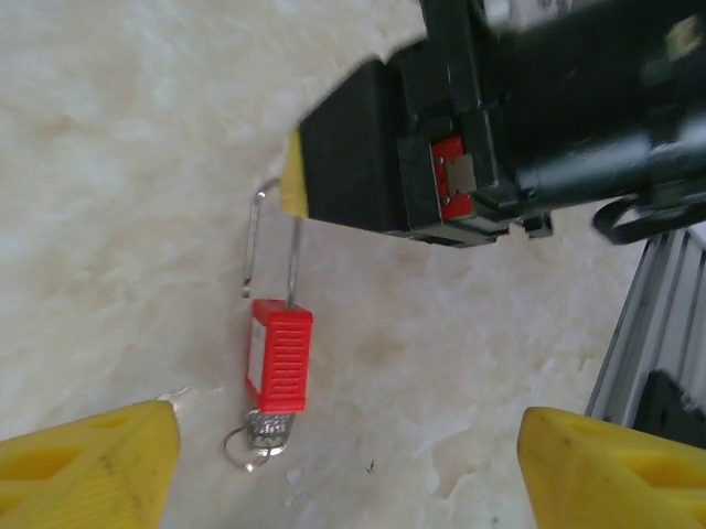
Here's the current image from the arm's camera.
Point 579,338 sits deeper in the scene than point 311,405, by 11.2 centimetres.
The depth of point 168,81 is 26.4 centimetres.
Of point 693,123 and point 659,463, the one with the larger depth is point 693,123.
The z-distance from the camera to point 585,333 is 34.8 centimetres.
